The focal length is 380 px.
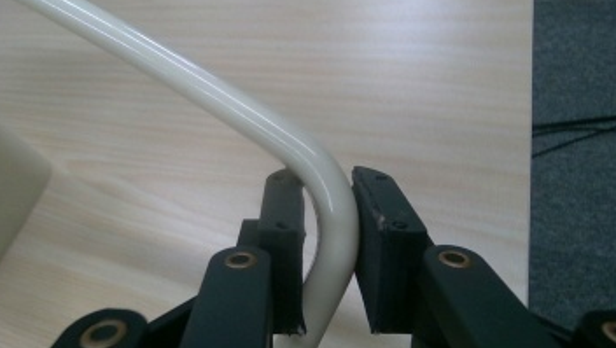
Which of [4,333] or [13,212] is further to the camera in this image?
[13,212]

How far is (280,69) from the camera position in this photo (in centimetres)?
25.7

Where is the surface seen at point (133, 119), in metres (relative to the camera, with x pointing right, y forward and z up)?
(-0.121, 0.260, 0.038)

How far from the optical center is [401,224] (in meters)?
0.076

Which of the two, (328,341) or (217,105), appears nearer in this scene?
(217,105)

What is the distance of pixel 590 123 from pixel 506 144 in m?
0.972

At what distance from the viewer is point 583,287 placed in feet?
2.595

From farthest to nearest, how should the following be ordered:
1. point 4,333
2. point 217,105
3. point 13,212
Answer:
1. point 13,212
2. point 4,333
3. point 217,105

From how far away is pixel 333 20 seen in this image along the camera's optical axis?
10.71 inches

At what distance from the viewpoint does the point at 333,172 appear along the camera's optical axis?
9.2cm

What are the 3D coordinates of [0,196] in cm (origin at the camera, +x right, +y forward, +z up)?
(-18.0, 21.4, -1.3)

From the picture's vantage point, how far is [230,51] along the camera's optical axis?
277 mm

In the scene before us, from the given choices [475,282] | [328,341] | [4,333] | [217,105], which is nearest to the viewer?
[475,282]

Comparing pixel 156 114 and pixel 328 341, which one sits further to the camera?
pixel 156 114

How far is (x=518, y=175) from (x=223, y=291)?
0.172 m

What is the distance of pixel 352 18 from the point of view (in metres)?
0.269

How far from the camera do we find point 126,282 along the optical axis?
0.197 meters

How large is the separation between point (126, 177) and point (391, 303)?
0.205 m

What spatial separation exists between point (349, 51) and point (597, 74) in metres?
1.076

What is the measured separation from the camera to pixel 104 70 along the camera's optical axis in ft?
0.969

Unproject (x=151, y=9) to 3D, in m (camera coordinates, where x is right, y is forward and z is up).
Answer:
(-0.138, 0.327, 0.145)

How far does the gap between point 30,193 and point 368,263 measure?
0.787ft

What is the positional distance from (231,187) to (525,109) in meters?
0.164
